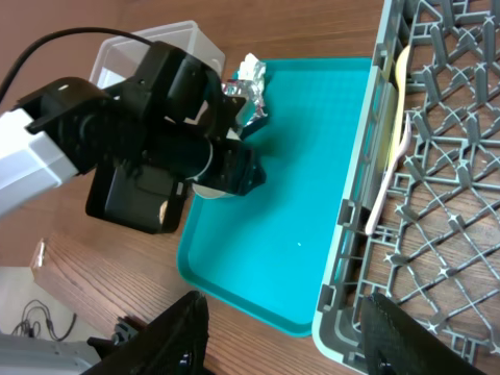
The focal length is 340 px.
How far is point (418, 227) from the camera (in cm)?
41.1
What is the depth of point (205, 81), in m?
0.34
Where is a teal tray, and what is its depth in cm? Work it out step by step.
Position in the image: (255, 244)
Opposite edges: (240, 308), (297, 59)
Span in the image = √((297 − 240)² + (308 − 59)²) = 255 px
Actual span ≈ 41.5 cm
Depth = focal length × actual span / span in the image = 340 × 41.5 / 255 = 55.3 cm
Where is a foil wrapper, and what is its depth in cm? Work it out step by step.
Position in the image: (246, 88)
Opposite edges: (243, 62), (246, 136)
Span in the image = √((246 − 243)² + (136 − 62)²) = 74 px
Actual span ≈ 12.4 cm
Depth = focal length × actual span / span in the image = 340 × 12.4 / 74 = 57.0 cm
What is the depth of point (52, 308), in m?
2.23
